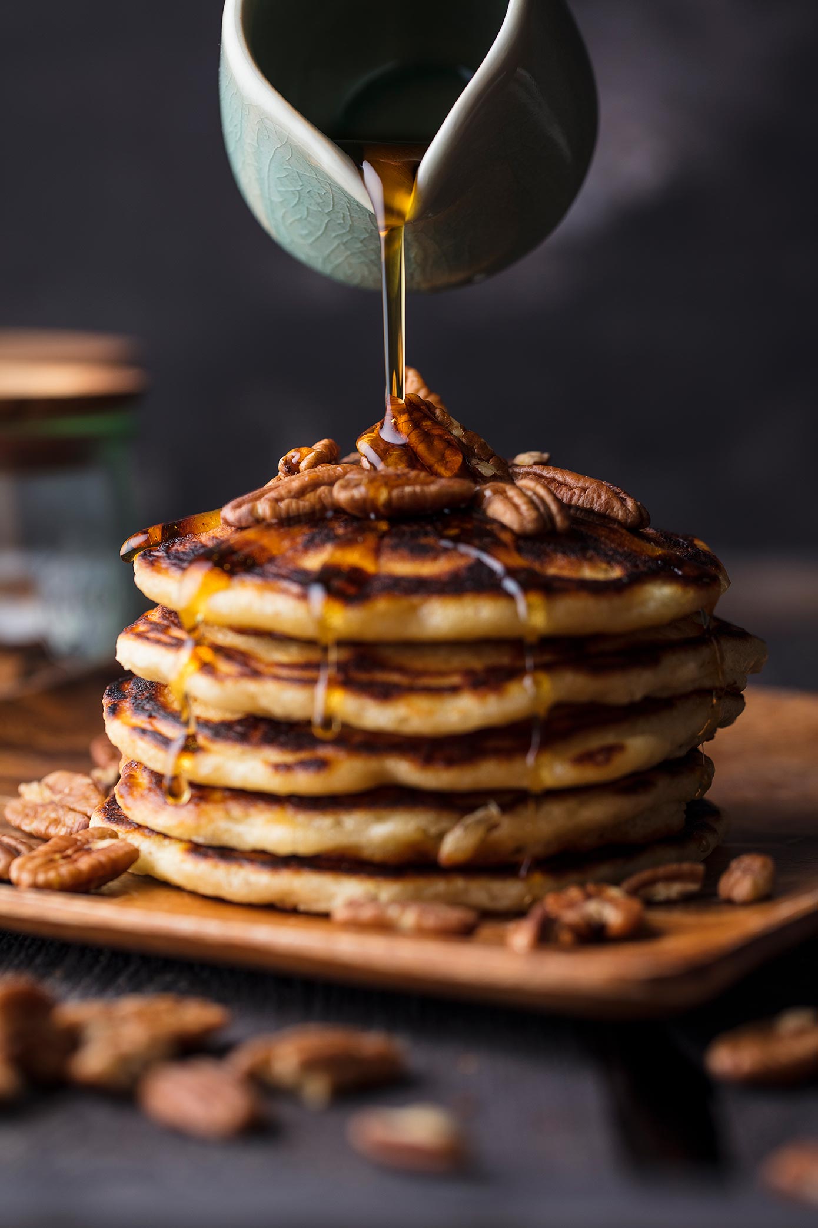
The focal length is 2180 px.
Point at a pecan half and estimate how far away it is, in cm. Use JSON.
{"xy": [320, 1061], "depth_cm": 34.6}
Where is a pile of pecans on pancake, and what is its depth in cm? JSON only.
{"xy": [428, 478], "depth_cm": 42.4}
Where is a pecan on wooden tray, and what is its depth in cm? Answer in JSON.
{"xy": [75, 861], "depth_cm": 40.8}
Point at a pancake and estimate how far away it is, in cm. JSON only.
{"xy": [441, 671], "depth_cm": 40.1}
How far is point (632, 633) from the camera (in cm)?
41.8
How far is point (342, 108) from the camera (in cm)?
50.1
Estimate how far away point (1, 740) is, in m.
0.543
